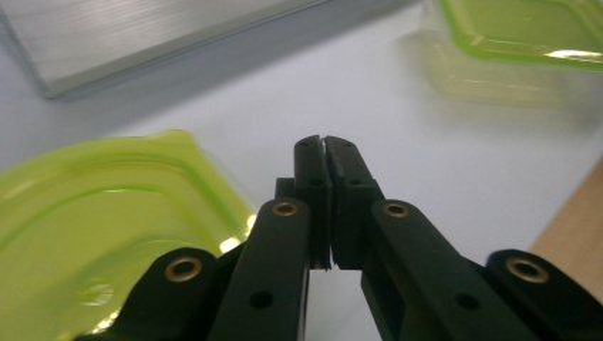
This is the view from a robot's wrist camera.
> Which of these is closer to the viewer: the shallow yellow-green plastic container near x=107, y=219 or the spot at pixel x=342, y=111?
The shallow yellow-green plastic container near x=107, y=219
